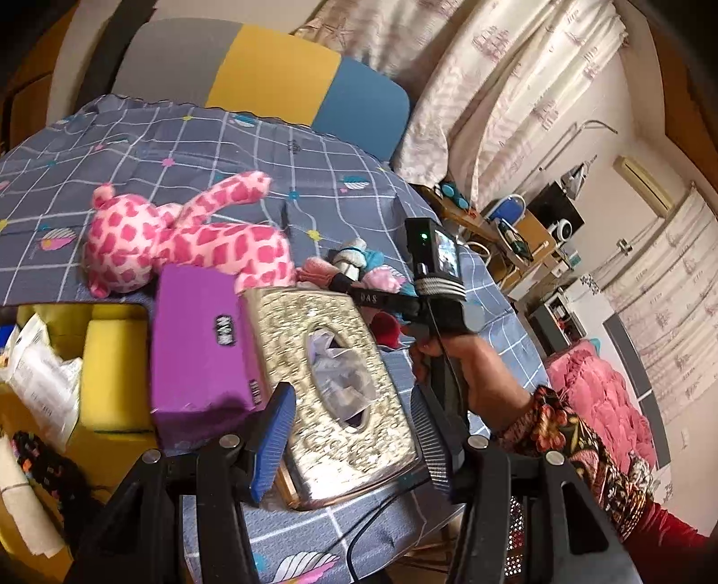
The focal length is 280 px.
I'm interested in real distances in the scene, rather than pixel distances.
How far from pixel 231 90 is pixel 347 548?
107.7cm

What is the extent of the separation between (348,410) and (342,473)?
0.04 m

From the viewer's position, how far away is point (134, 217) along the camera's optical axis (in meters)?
0.19

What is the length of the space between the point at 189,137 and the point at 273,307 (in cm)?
57.3

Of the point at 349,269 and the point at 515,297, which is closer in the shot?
the point at 349,269

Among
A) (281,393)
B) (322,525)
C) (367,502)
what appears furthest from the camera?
(367,502)

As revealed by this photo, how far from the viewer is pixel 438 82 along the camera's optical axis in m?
0.77

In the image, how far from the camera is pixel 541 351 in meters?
2.24

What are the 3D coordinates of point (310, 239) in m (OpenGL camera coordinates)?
(-0.071, 0.126, -0.457)

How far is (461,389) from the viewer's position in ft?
0.84

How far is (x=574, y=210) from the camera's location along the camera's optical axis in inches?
73.98

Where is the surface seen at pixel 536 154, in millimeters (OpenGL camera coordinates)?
(1388, 1201, -1487)

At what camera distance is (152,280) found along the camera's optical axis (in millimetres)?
237

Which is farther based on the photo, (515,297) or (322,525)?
(515,297)

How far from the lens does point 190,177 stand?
41.2 centimetres

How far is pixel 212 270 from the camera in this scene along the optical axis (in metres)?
0.18

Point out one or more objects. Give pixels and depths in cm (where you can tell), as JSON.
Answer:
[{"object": "yellow bin", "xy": [112, 360]}, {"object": "purple box", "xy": [202, 342], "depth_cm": 14.4}, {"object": "gold embossed tissue box", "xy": [341, 382], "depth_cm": 19.0}]

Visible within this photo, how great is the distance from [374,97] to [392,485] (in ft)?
3.70
